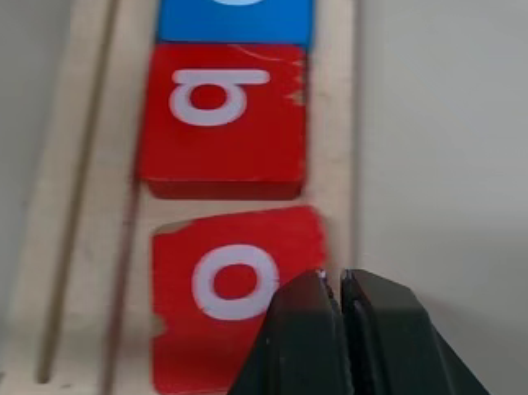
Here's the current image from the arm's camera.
The width across the letter blocks near (223, 116) works out to 0.030 m.
In this image, the depth of the wooden tray near (69, 372) is roughly 0.112 m.
The depth of the letter blocks near (223, 116) is 0.123 m.
